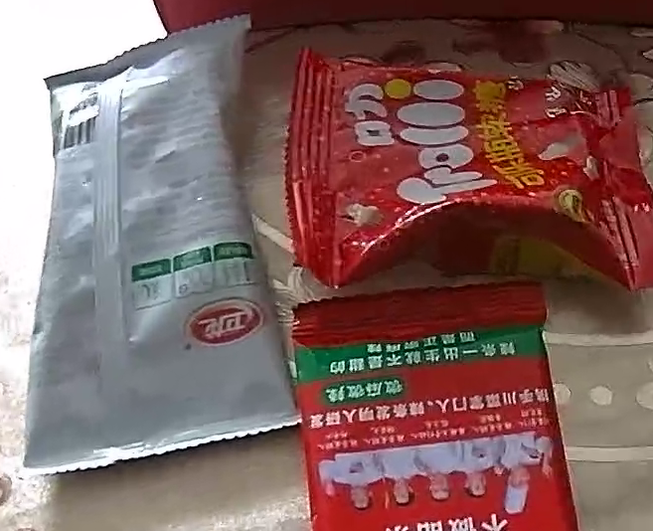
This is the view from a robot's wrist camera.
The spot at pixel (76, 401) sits 6.8 inches from the camera.
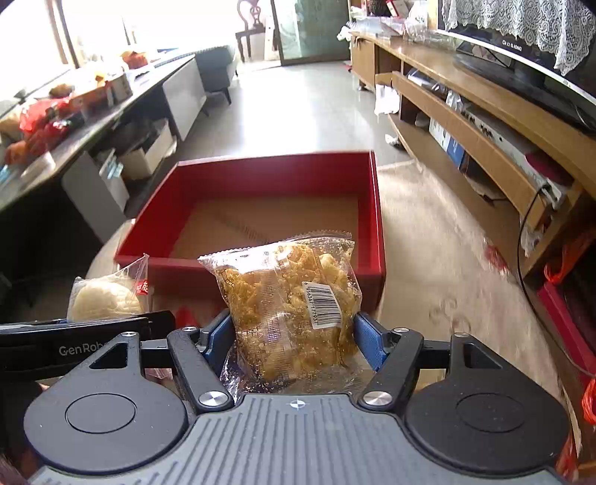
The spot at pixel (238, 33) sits 95.6 inches from the camera.
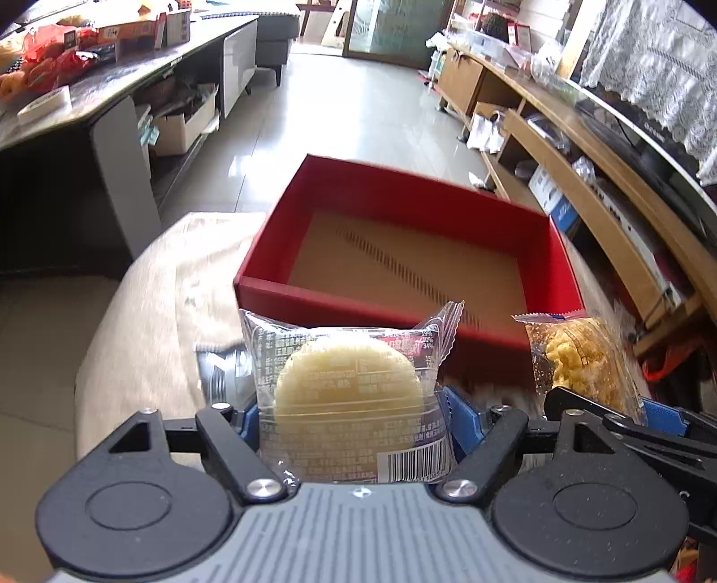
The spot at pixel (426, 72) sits 75.4 inches from the camera.
